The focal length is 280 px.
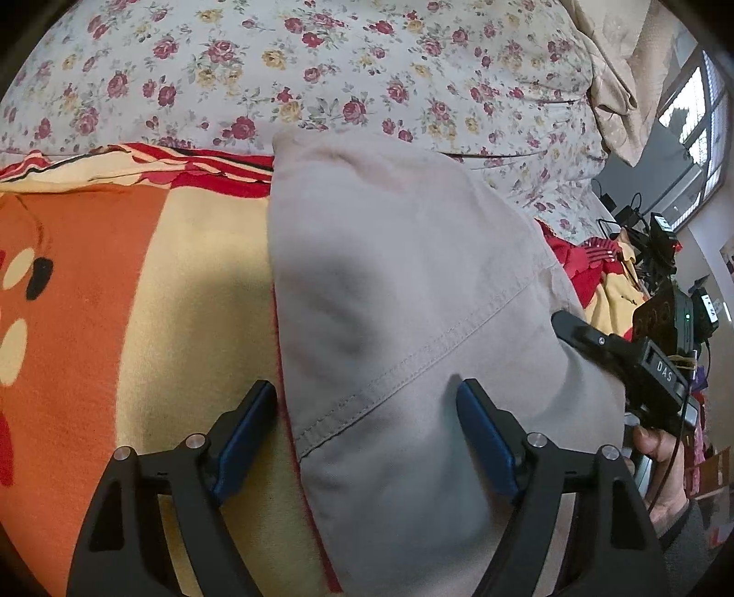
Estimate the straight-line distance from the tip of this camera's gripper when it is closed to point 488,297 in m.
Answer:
0.074

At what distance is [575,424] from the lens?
0.341 feet

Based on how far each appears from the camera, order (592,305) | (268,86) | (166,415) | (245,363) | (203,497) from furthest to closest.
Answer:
(592,305) → (268,86) → (245,363) → (166,415) → (203,497)

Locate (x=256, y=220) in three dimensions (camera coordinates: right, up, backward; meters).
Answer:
(-0.080, 0.063, -0.188)

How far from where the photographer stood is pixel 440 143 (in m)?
0.296

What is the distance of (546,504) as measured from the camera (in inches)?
1.80

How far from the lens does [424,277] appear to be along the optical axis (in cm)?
13.1

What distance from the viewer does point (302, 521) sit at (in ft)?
0.275

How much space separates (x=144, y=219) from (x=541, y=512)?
0.785ft

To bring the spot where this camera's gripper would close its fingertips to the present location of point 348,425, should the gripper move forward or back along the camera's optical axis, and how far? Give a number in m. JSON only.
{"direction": "back", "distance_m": 0.030}

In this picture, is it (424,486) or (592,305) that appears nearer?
(424,486)

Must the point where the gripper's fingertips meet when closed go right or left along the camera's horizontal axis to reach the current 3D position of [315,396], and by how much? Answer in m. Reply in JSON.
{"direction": "left", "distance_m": 0.020}

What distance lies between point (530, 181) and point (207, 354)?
0.503 m

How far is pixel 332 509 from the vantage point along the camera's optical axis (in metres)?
0.087

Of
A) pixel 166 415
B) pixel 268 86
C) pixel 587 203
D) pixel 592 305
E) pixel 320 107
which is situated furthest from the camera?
pixel 587 203

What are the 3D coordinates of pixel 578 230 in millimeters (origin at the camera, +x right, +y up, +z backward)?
(371, 136, -382)

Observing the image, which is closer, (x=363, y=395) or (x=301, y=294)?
(x=363, y=395)

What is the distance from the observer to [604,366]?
13.5cm

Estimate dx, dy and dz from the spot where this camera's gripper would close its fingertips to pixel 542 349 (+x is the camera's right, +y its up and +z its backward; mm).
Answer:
(96, 12, -2)

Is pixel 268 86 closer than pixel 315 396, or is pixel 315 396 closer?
pixel 315 396

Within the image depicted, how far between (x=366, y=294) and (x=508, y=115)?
1.374 ft

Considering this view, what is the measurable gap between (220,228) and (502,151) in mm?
386

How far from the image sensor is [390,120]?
26.2 centimetres

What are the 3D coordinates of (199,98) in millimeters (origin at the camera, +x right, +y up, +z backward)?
(-157, 197, -175)

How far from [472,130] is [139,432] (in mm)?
436

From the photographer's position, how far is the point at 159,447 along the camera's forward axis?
0.262ft

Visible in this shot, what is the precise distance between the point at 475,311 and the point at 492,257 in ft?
0.129
